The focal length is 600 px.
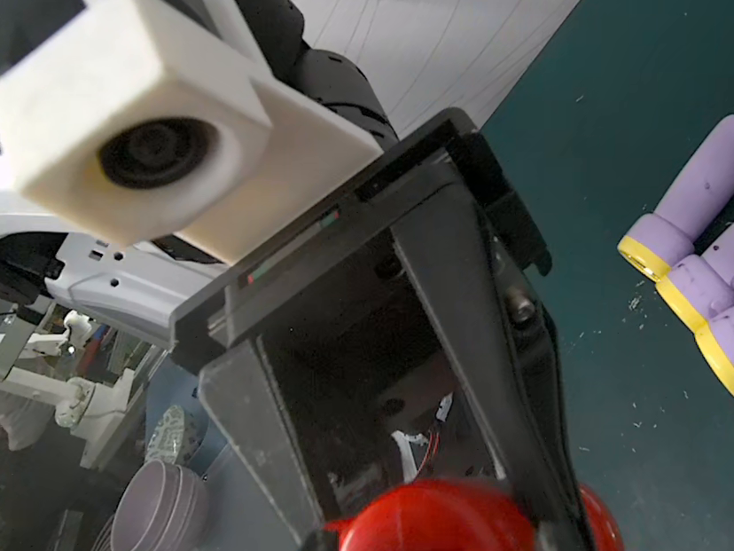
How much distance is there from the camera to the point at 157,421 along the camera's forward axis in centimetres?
104.9

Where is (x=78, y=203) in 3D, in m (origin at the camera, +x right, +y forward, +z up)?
(-0.045, 0.099, 0.011)

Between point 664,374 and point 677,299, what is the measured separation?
0.202ft

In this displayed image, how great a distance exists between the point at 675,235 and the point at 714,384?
93mm

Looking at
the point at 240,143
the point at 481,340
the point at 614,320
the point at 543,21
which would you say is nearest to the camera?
the point at 240,143

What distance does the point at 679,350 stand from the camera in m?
0.391

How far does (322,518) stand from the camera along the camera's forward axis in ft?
0.426

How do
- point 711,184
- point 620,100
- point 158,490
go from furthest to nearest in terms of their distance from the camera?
point 158,490 → point 620,100 → point 711,184

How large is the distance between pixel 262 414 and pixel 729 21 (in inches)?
20.67

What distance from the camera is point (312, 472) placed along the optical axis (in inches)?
5.39

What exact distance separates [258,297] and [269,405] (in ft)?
0.088

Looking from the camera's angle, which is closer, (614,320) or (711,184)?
(711,184)

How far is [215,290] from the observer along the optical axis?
17.3 centimetres

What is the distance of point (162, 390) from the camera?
1093 millimetres

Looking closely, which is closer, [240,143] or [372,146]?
[240,143]

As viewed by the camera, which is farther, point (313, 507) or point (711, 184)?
point (711, 184)

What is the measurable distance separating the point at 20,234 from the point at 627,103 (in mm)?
503

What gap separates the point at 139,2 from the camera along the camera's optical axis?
91 mm

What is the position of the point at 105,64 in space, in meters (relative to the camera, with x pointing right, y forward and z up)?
(-0.038, 0.090, 0.029)

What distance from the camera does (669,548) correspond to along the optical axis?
1.136 ft

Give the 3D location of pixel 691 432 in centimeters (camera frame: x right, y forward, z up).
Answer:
(20.3, 36.3, -9.0)

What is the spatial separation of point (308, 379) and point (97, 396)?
4.184ft

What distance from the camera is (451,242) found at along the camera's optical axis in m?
0.136
